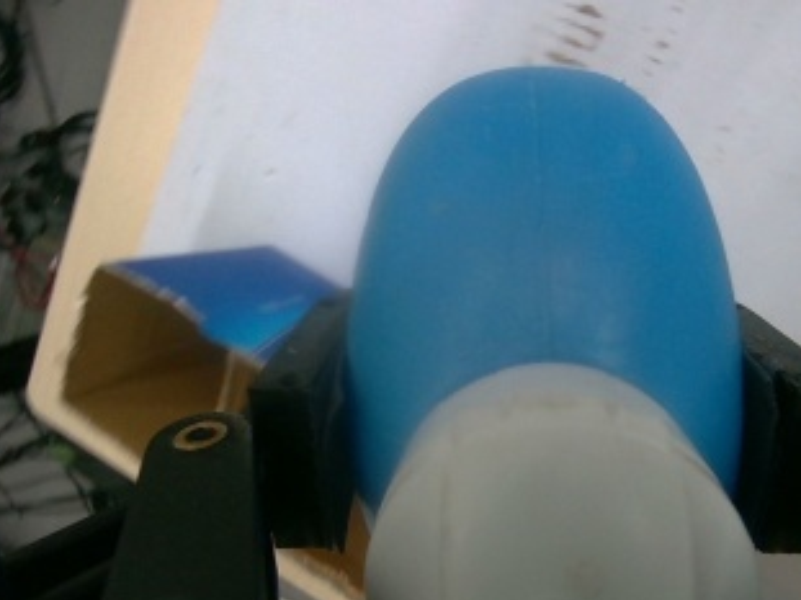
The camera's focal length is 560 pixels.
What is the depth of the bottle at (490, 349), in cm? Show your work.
Physical span ≈ 5.9 cm
Edges: (349, 357), (738, 335)
Span in pixels = √((738 - 349)² + (357 - 335)²) = 390 px
Depth = focal length · physical span / span in pixels = 560 · 5.9 / 390 = 8.5 cm
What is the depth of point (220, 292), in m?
0.343
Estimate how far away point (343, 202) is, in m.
0.439
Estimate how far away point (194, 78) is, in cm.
44.9
